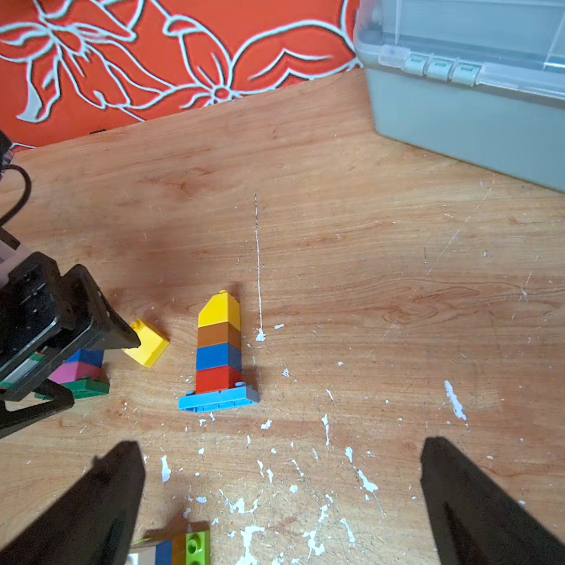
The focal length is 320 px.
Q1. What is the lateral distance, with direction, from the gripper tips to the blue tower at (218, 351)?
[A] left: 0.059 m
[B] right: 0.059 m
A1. A

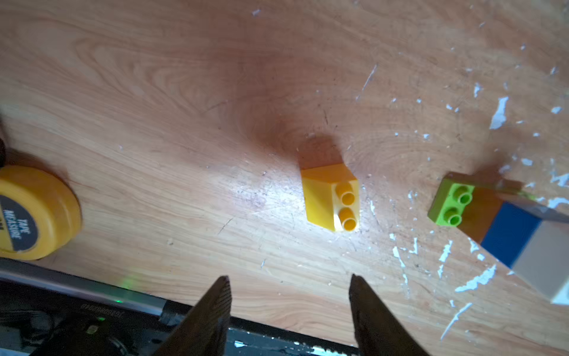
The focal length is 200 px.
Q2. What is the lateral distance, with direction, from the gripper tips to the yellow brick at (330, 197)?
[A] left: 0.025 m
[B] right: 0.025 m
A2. B

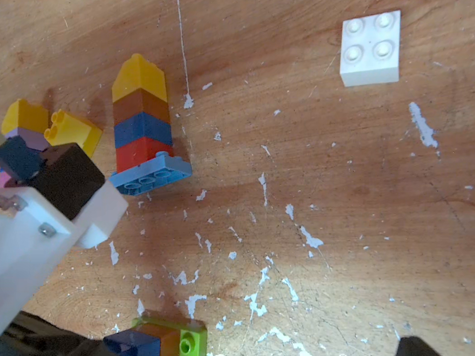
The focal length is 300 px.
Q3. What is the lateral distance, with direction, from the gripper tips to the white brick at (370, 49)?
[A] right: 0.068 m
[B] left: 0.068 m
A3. A

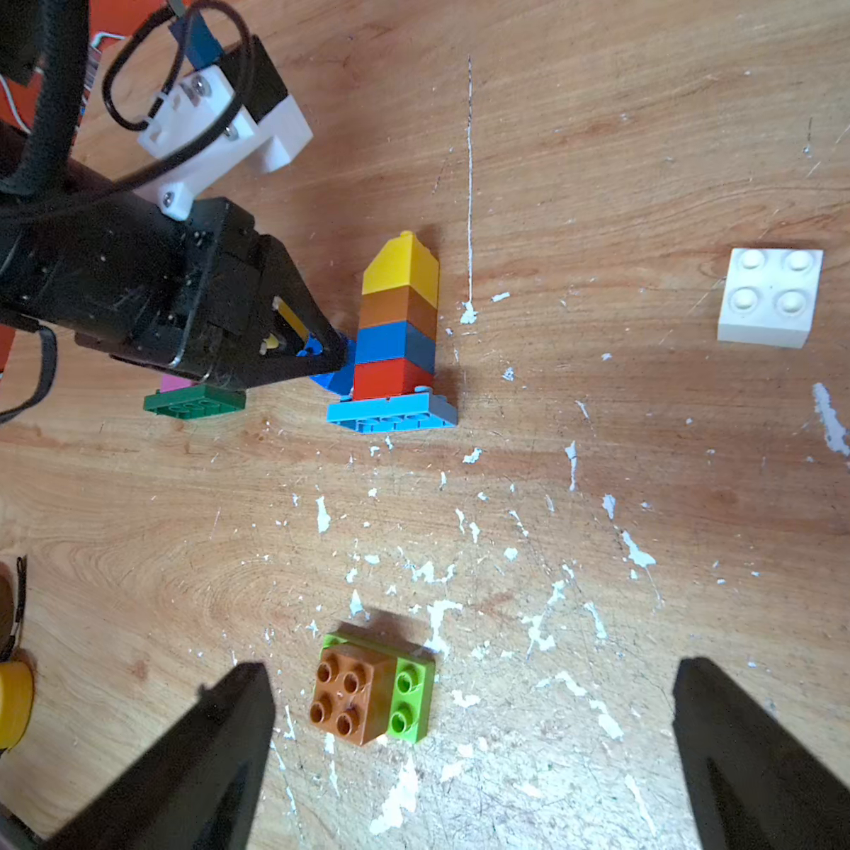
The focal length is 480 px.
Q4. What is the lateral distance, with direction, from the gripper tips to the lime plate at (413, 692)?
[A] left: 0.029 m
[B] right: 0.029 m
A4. A

